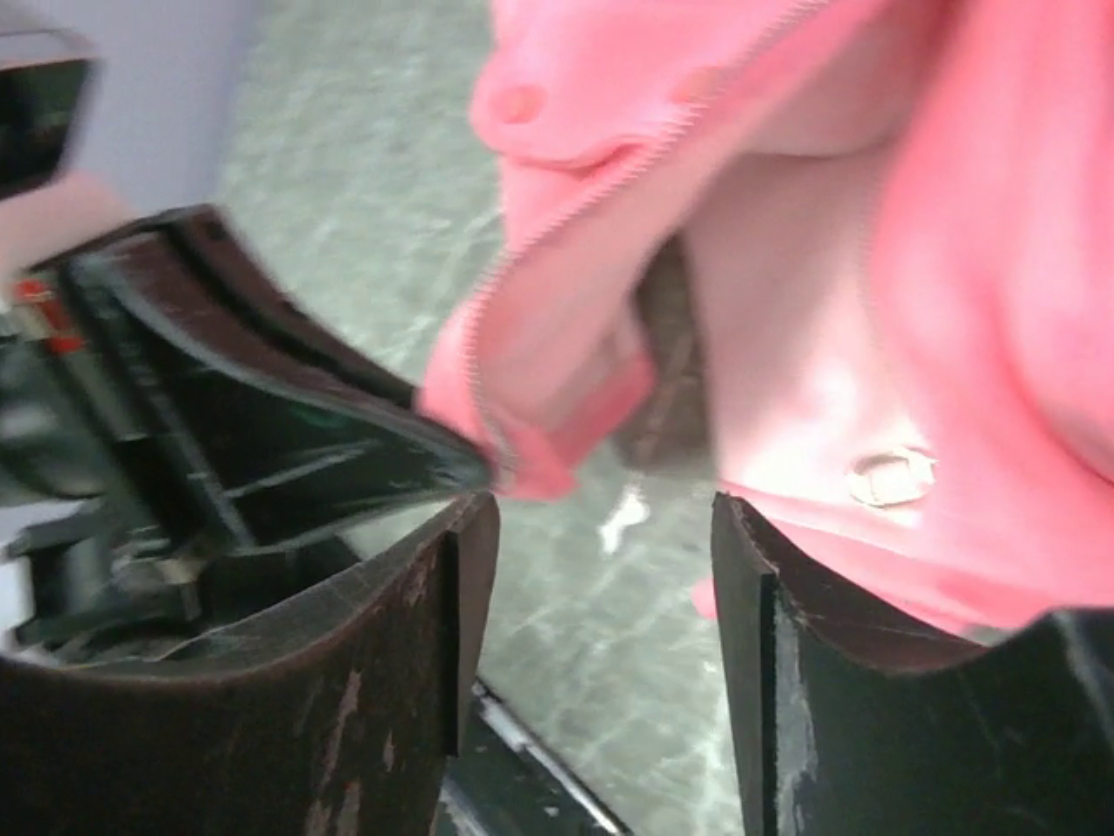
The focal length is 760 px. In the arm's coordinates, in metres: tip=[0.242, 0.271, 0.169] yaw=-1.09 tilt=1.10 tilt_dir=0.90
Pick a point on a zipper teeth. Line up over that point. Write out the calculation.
Zipper teeth: at (503, 460)
Spot straight below the gripper: (855, 497)
Offset right in the image ≈ -0.086 m
Offset up in the image ≈ 0.011 m
Image right, in the arm's axes = (cos(yaw), sin(yaw)) = (cos(-1.09), sin(-1.09)) = (0.462, -0.887)
Image up, in the arm's axes = (-sin(yaw), cos(yaw)) = (0.887, 0.462)
Move = offset right × image right + offset up × image up = -0.086 × (0.462, -0.887) + 0.011 × (0.887, 0.462) = (-0.030, 0.081) m
New position = tip + move = (0.242, 0.271) + (-0.030, 0.081) = (0.212, 0.352) m
Distance to move = √((-0.030)² + 0.081²) = 0.086 m
Already lined up (within 0.02 m)? 0.086 ≥ 0.02, so no
